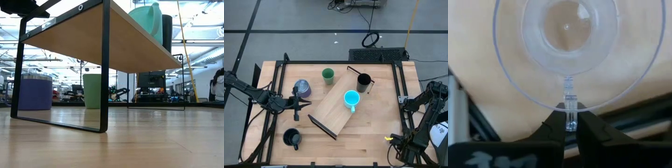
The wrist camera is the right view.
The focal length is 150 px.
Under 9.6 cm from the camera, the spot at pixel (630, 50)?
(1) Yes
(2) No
(2)
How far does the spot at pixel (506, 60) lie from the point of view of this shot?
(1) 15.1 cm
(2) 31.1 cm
(1)
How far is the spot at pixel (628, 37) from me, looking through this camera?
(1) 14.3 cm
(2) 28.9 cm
(1)
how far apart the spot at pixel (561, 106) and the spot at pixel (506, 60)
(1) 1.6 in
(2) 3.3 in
(2)
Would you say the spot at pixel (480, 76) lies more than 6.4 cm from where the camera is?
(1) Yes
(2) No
(1)
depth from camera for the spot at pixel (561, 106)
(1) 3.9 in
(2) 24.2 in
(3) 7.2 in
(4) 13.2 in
(1)
